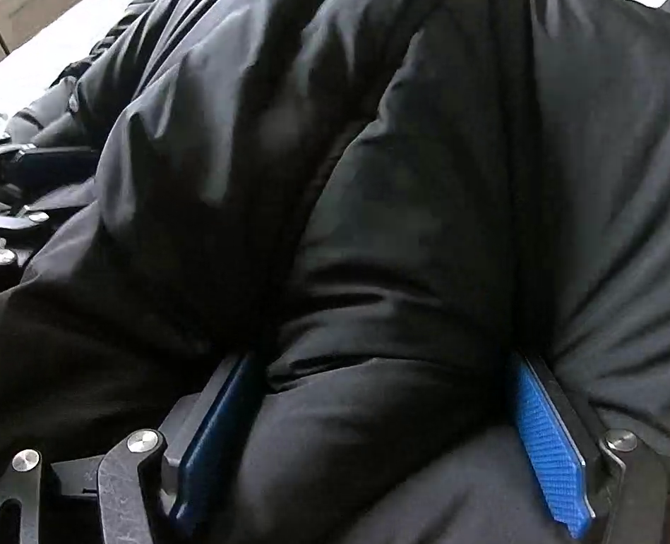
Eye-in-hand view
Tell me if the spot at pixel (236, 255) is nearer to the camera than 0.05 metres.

No

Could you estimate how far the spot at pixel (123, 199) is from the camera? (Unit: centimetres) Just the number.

10.7

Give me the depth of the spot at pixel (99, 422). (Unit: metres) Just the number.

0.102

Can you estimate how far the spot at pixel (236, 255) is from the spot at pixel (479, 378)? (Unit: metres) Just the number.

0.068

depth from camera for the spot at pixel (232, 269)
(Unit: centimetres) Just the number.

11.0

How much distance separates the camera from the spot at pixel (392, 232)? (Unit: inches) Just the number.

3.8

